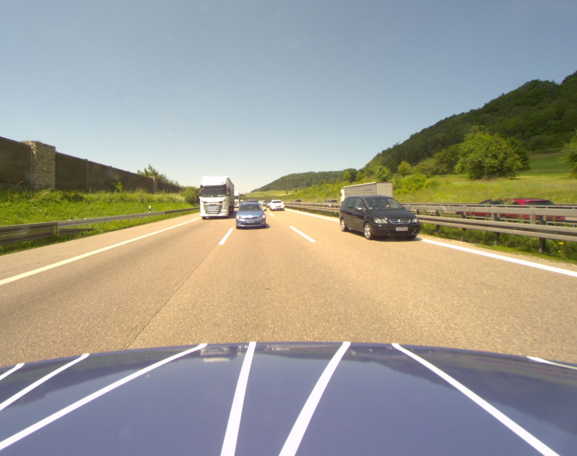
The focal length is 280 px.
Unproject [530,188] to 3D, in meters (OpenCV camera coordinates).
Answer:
(27.74, -4.82, 36.26)

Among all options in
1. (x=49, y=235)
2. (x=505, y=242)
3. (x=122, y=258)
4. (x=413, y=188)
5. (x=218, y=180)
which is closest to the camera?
(x=122, y=258)

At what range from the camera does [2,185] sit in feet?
47.4

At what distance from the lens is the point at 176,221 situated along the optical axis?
77.1 ft

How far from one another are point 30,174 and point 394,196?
40705 mm

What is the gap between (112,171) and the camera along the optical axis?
2854 cm

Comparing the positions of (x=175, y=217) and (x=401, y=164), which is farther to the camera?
(x=401, y=164)

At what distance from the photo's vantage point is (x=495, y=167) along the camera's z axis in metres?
64.4

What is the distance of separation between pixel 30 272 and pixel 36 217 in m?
11.3

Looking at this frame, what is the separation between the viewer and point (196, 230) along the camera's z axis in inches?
617

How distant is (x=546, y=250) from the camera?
8281 mm

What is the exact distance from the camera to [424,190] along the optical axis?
56499 mm

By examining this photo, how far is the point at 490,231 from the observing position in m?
9.19

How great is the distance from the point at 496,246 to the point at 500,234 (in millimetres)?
787

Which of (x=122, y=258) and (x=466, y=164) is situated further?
(x=466, y=164)

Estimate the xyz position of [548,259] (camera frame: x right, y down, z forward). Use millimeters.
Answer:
(6256, 720, 7838)

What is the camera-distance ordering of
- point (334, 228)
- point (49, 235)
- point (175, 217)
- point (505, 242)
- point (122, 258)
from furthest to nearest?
point (175, 217) → point (334, 228) → point (49, 235) → point (505, 242) → point (122, 258)

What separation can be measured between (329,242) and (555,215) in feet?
19.5

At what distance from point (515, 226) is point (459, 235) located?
1.54 metres

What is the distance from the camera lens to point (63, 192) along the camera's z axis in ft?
60.3

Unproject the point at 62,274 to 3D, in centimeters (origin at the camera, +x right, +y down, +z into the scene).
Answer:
(-557, 115, 629)

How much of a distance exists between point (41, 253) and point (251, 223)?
9.01 metres

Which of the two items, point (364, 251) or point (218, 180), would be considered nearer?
point (364, 251)
